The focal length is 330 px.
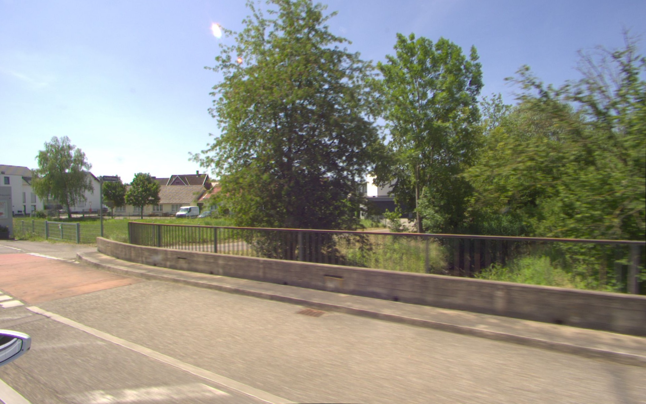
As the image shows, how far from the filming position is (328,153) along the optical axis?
10780 mm

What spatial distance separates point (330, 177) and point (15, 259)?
33.1ft

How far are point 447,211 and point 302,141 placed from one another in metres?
14.6

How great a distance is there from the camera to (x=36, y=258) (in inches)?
415

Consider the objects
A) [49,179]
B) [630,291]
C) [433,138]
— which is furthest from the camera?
[49,179]

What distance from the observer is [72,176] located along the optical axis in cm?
5881

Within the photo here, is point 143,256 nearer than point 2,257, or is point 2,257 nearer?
point 143,256

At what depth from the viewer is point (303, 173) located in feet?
34.8

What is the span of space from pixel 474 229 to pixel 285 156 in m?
20.6

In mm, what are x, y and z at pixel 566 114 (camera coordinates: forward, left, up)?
(6946, -5116, 1885)

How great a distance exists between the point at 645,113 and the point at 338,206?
26.0 ft

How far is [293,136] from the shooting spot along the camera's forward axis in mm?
10930

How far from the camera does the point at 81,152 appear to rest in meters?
61.8

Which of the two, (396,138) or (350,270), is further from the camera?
(396,138)

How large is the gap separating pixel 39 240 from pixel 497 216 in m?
36.2

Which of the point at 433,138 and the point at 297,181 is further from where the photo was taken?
the point at 433,138

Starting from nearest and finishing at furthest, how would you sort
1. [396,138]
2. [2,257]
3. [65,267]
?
[65,267]
[2,257]
[396,138]

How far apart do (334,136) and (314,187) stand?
1.85m

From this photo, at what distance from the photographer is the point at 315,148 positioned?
10.3 metres

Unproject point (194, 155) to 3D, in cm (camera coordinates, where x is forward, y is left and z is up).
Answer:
(1069, 417, 163)

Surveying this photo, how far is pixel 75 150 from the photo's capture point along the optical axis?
61.2 m

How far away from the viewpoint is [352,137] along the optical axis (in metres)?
10.1

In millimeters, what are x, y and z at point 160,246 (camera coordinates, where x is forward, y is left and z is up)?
(9766, 4823, -1086)
